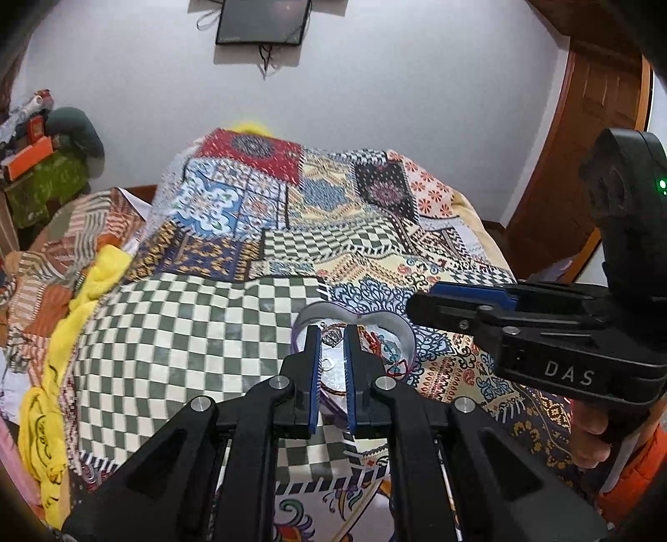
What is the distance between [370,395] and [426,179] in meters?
0.678

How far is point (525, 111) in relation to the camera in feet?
3.950

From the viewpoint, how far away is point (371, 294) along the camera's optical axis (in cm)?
26.3

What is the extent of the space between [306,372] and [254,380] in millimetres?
116

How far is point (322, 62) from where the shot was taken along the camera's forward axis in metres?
0.932

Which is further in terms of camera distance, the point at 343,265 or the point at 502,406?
the point at 343,265

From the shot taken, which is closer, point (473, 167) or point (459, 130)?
point (459, 130)

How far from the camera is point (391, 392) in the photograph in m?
0.073

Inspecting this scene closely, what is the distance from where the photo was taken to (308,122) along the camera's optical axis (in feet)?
3.768

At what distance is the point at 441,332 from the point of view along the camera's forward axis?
0.225 m

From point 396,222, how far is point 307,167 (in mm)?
284

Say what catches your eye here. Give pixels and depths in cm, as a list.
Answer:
- heart-shaped dish (396,329): 20.9 cm
- small silver crown-shaped charm (332,337): 19.8 cm

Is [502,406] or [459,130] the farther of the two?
[459,130]

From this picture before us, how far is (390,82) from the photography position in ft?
3.458

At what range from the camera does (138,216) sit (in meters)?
0.616

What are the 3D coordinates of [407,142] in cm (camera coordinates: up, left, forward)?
(73.5, -42.6, 132.5)

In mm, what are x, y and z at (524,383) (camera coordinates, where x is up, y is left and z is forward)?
(-40, -66, 64)

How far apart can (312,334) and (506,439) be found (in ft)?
0.285
